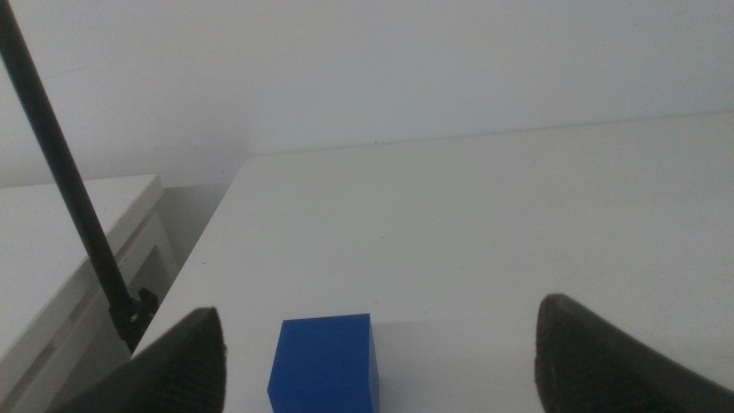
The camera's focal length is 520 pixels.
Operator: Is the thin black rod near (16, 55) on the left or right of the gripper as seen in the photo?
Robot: left
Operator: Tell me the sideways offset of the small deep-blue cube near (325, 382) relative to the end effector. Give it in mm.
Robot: left: 24 mm
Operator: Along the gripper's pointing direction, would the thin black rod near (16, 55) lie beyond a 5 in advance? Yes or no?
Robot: yes
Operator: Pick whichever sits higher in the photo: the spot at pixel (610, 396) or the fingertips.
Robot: the fingertips
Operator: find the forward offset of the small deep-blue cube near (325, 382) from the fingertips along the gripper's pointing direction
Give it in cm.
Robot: roughly 10.9 cm
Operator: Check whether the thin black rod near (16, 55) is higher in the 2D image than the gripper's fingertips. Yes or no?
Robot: yes
